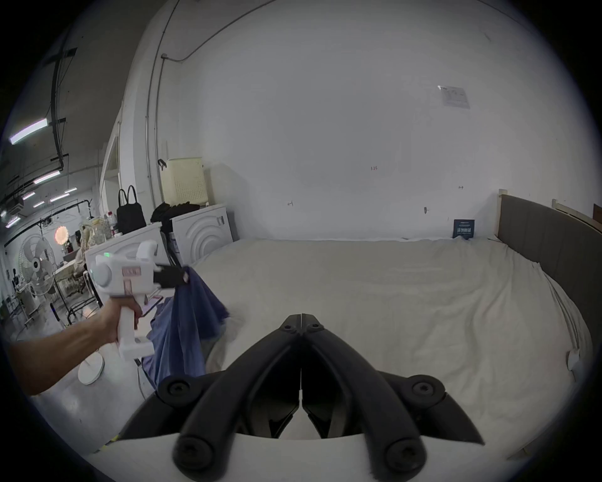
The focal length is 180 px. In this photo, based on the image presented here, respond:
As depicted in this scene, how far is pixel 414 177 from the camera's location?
94.9 centimetres

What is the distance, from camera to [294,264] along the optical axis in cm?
89.0

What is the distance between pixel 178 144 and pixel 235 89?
1.084m

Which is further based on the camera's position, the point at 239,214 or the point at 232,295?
the point at 239,214

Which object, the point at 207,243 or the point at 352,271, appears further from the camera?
the point at 207,243

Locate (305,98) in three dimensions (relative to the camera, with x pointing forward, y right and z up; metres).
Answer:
(1.035, 0.034, 1.047)

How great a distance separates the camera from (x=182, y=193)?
1.287 metres

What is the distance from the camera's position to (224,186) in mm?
1593

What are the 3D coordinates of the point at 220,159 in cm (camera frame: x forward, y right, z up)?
(151.3, -78.4, 79.7)

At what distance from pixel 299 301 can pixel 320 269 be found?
0.239 metres

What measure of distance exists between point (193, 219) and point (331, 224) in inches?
40.73

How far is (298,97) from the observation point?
3.441 feet

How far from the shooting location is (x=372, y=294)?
0.564 m

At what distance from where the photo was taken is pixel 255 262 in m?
0.971

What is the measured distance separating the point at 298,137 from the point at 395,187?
770 millimetres

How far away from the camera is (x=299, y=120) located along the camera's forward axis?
1117mm

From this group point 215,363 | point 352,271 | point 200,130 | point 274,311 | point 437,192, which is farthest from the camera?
point 200,130

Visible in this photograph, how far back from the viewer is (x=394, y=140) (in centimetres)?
92.3

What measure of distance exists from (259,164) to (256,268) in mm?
919

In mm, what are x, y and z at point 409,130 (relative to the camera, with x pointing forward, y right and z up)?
(855, 695, 708)

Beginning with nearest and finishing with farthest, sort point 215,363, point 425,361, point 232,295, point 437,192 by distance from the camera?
point 425,361
point 215,363
point 232,295
point 437,192

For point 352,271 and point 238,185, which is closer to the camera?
point 352,271
